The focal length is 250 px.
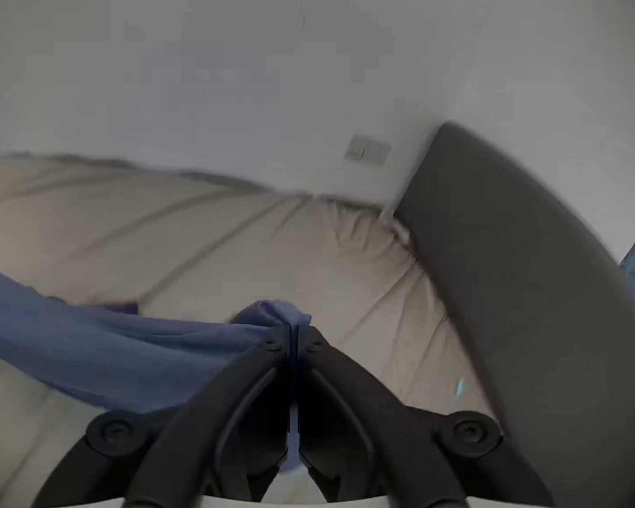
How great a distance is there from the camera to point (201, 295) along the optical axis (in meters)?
0.523

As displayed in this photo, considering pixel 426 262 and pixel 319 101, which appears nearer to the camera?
pixel 319 101

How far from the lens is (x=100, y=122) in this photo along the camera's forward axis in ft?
1.914

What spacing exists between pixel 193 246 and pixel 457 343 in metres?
0.825

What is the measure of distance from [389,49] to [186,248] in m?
0.900

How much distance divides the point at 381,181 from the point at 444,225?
346mm

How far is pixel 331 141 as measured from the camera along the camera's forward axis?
864mm

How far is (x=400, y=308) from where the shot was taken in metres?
0.714

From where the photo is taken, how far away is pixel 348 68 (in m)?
0.675

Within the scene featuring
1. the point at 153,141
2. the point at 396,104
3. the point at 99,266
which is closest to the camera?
the point at 99,266

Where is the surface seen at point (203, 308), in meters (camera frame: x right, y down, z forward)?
(-0.245, 0.123, 0.503)

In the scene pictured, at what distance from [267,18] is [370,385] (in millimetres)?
867

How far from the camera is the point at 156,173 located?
0.764m

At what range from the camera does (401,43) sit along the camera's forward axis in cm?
62.6

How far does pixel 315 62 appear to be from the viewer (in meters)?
0.644

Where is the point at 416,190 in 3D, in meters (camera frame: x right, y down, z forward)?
(0.422, -0.259, 0.991)

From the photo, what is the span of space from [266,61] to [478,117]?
2.580 ft

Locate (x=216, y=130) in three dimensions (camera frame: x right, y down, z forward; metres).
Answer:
(-0.342, -0.420, 0.742)

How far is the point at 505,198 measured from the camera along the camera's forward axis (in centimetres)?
60.3

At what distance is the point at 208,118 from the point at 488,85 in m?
1.038

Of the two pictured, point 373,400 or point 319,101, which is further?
point 319,101

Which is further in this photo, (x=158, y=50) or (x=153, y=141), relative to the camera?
(x=153, y=141)

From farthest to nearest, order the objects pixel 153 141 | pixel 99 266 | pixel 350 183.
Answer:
1. pixel 350 183
2. pixel 153 141
3. pixel 99 266
